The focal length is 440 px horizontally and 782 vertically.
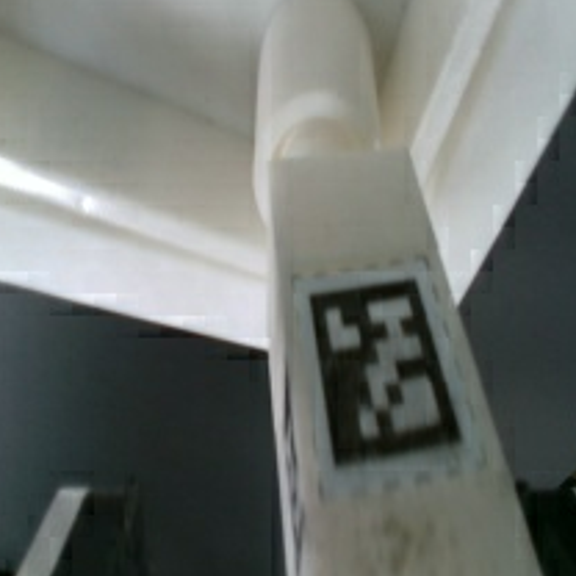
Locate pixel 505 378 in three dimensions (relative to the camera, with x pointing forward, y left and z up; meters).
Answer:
(0.199, -0.099, -0.023)

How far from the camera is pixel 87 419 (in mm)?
221

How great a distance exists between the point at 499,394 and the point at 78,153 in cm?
18.5

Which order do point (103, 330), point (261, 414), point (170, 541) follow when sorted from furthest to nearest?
point (170, 541), point (261, 414), point (103, 330)

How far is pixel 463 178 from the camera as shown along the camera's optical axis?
0.353ft

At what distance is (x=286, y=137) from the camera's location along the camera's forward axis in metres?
0.100

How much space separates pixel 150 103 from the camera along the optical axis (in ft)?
0.429

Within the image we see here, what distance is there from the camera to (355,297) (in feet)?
0.248

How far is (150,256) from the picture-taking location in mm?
126

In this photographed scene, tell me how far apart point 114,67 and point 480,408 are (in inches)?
4.33

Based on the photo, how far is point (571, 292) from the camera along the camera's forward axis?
0.171m

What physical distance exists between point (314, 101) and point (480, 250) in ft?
0.178

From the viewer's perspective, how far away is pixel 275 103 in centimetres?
10.1

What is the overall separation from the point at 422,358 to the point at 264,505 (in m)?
0.207

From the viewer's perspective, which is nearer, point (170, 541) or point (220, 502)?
point (220, 502)

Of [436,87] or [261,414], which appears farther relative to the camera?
[261,414]

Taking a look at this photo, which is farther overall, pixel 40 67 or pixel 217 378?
pixel 217 378

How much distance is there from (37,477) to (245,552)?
12.8 centimetres

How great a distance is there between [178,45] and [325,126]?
0.161ft

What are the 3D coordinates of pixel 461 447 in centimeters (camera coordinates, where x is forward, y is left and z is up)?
(6.4, -2.6, -1.3)

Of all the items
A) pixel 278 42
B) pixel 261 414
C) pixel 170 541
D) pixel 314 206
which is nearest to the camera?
pixel 314 206

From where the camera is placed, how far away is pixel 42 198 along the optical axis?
0.118m

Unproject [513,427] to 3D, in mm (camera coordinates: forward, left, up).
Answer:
(219, -114, -40)
